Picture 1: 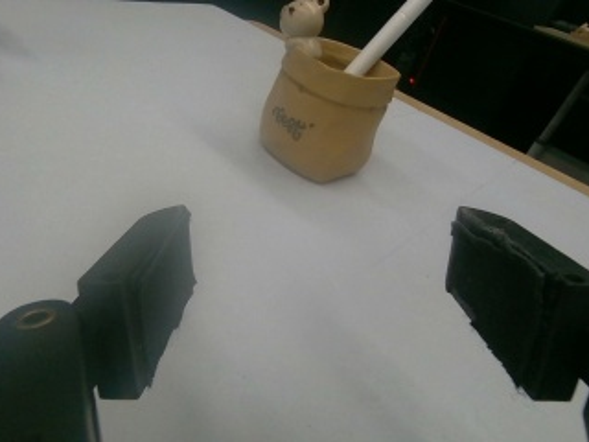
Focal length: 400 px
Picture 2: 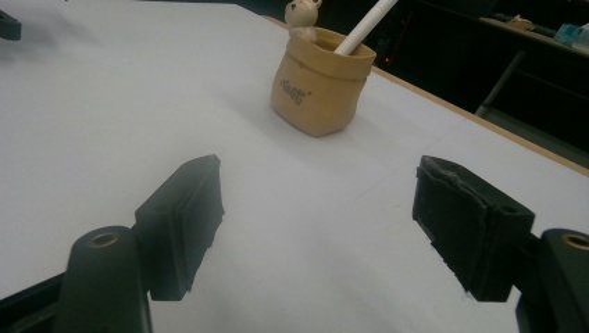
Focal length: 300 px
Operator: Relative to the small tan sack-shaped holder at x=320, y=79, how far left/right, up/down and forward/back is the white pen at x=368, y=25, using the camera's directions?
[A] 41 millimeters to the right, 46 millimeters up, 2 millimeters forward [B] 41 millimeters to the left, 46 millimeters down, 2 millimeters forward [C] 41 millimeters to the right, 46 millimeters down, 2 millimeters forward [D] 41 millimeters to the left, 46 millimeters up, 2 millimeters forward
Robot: [A]
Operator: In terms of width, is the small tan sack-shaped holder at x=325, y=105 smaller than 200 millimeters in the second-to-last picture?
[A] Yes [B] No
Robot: [A]
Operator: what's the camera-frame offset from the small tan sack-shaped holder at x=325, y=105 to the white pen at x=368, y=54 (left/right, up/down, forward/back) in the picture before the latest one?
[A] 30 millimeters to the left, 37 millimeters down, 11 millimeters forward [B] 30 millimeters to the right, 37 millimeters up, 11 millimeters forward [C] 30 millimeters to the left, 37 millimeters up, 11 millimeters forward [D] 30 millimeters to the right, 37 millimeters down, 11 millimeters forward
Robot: [B]
